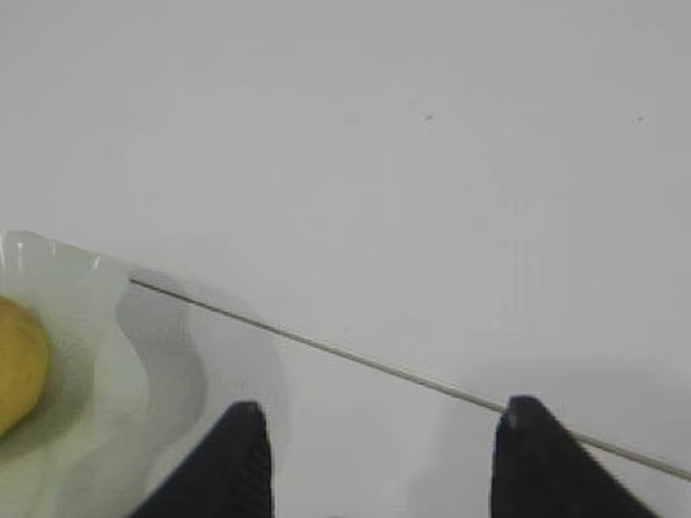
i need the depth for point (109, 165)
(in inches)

20.3 inches

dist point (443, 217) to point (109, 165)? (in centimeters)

22.8 centimeters

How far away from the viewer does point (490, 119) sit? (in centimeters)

45.1 centimeters

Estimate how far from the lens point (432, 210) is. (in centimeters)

41.0 centimeters

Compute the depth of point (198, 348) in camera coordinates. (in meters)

0.386 meters

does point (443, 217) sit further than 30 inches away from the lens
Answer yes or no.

no

